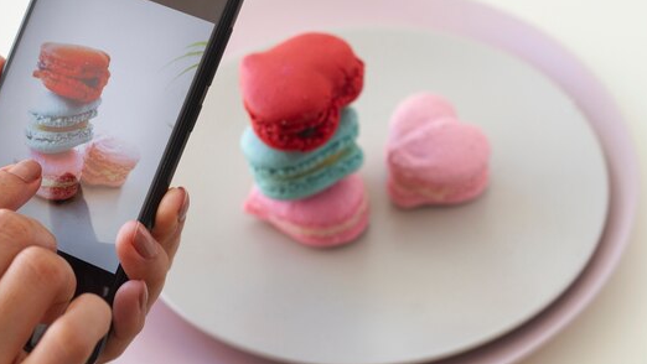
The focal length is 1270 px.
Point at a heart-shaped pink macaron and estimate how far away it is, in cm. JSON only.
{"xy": [434, 154], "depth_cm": 52.4}
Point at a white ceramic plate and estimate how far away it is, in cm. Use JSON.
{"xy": [398, 251], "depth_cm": 51.4}
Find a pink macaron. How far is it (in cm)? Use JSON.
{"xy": [317, 213], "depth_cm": 51.0}
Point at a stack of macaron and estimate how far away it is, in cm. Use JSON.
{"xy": [305, 139], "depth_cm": 49.2}
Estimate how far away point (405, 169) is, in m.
0.521
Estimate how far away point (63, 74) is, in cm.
44.0
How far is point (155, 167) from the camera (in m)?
0.427
